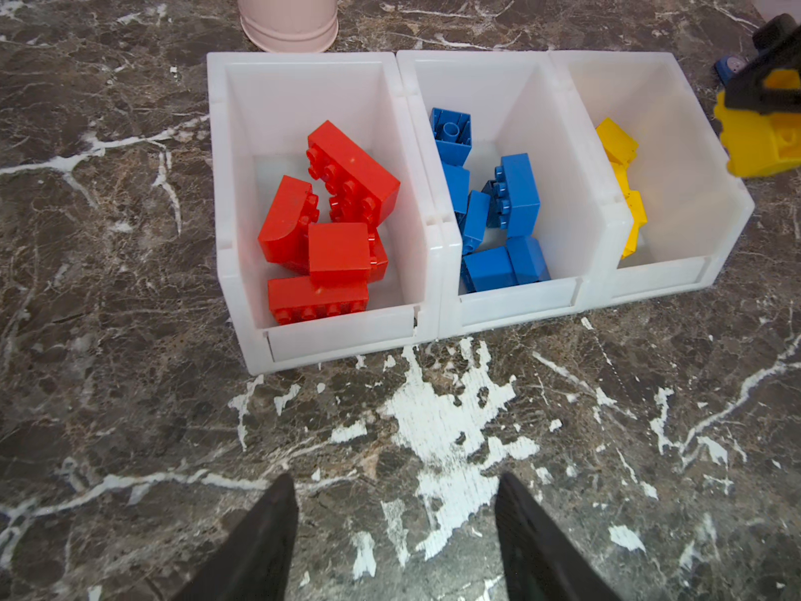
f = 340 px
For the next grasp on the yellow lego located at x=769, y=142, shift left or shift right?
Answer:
right
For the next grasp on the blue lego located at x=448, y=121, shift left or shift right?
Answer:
right
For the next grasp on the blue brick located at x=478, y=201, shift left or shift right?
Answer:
right
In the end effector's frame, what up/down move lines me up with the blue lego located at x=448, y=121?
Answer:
up 85 mm
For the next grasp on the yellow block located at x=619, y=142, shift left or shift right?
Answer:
right
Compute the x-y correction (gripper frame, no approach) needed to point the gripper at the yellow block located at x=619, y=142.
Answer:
right 207 mm / up 69 mm
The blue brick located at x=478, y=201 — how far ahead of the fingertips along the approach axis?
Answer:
~201 mm
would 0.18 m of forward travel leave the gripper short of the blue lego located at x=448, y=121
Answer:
yes
